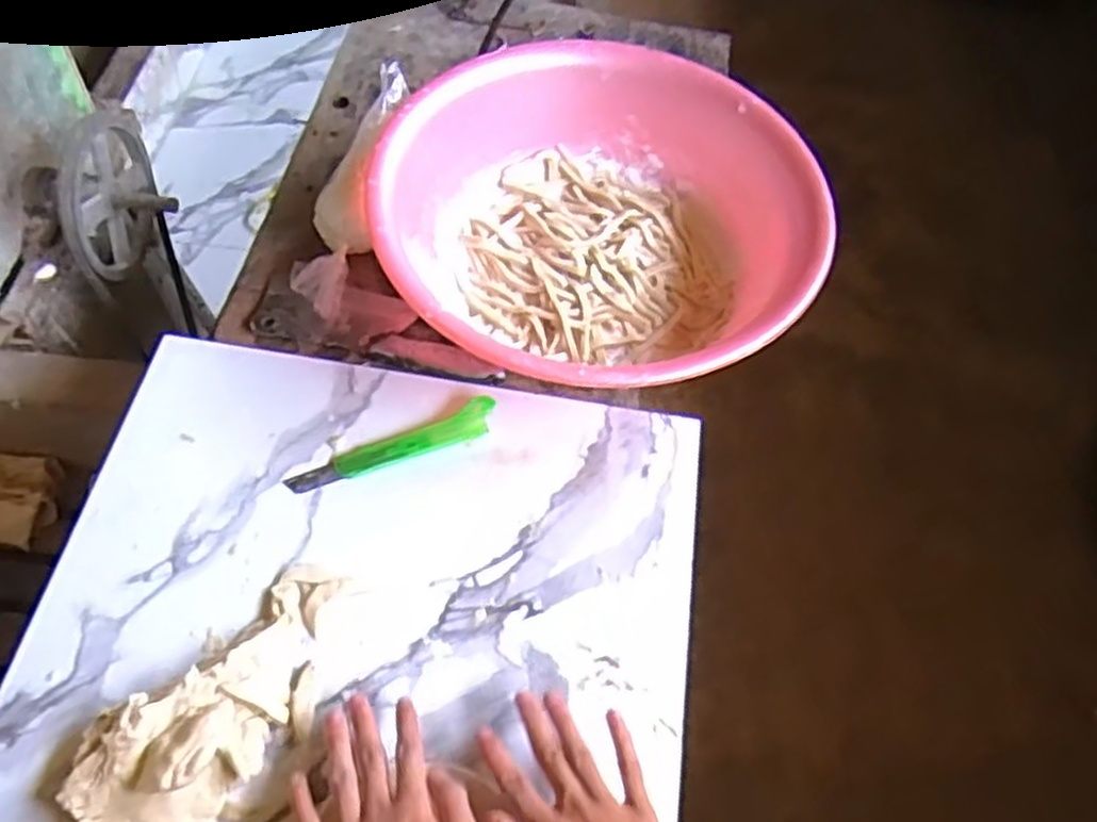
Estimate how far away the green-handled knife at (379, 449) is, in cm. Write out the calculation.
Edge pixels: (291, 491), (495, 404)
True size across the line of sight ~ 19.1 cm
Size in pixels = sqrt((495 - 291)**2 + (491 - 404)**2) = 222 px
Focal length ~ 830 px
Depth = focal length * true size / size in pixels = 830 * 19.1 / 222 = 71.4 cm
